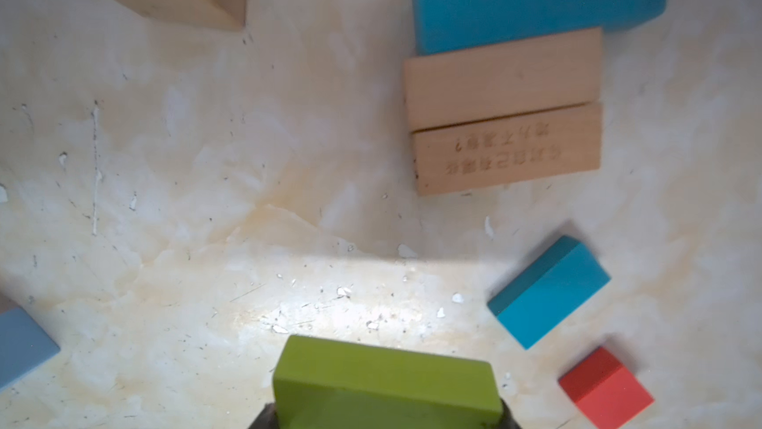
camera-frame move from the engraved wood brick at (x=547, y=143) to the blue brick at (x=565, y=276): 1.8 cm to the right, 5.1 cm down and 1.7 cm forward
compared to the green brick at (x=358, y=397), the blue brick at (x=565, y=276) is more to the right in this shot.
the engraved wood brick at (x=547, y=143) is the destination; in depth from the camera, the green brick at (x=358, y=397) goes farther
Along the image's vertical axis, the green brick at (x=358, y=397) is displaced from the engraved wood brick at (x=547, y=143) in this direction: down.
